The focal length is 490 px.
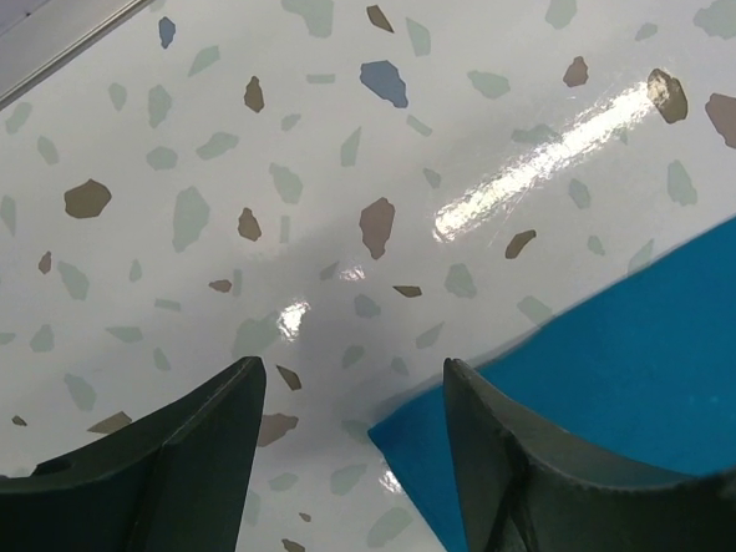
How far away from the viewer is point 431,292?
185 mm

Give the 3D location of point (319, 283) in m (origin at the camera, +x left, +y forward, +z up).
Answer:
(0.019, 0.187, -0.003)

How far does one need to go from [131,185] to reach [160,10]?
66 millimetres

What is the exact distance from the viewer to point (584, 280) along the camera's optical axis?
181 millimetres

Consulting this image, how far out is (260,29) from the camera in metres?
0.18

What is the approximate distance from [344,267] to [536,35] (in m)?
0.11

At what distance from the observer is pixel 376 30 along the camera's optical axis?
0.18 meters

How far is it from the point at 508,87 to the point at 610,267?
7.7 cm

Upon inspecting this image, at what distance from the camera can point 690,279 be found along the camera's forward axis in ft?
0.58

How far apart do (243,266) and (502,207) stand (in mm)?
101

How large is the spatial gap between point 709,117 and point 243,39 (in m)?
0.17

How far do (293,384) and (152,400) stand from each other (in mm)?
58

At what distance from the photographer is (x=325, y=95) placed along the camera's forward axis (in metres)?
0.18

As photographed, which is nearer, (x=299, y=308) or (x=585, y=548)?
(x=585, y=548)

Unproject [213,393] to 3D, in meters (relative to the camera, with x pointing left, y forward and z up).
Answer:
(0.035, 0.110, -0.026)

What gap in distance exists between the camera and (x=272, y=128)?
0.606 feet

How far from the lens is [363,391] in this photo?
0.19m

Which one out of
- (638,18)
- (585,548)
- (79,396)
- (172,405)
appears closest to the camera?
(585,548)

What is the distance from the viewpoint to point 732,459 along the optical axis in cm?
18.1

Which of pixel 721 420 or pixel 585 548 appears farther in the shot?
pixel 721 420

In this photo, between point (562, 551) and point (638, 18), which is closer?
point (562, 551)

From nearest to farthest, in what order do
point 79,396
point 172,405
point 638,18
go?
1. point 172,405
2. point 638,18
3. point 79,396

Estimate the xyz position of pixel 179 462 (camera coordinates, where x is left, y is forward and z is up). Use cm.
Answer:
(3.3, 8.3, -3.2)
